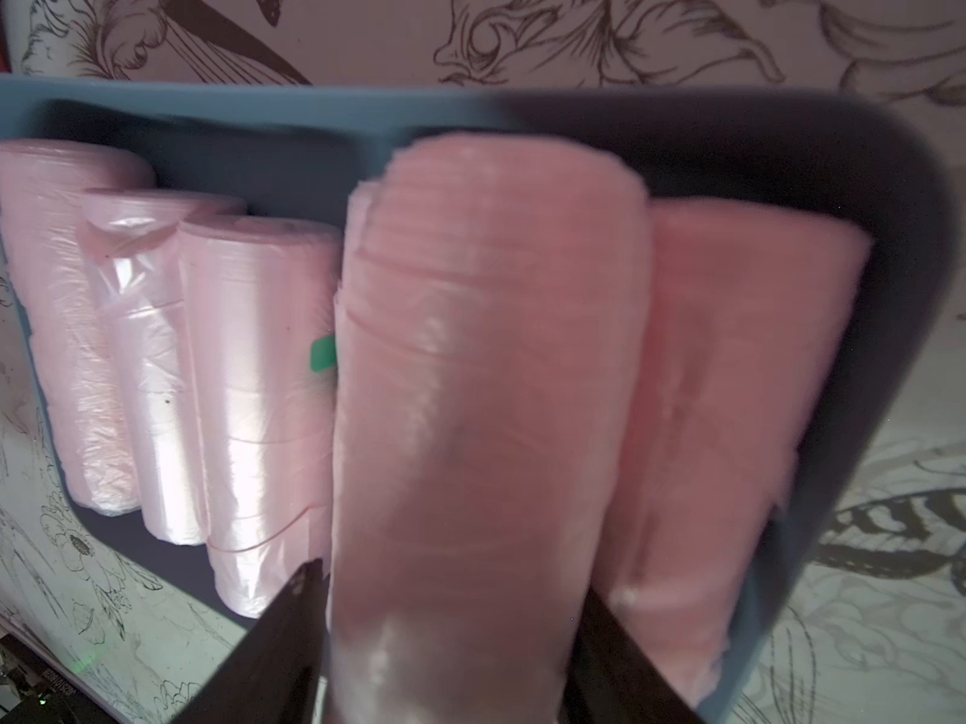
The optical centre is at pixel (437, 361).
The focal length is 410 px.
Q: What is the position of the roll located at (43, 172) in inches, measured from the camera along the axes x forward, y left, z up?
A: [5.2, 5.0, 2.2]
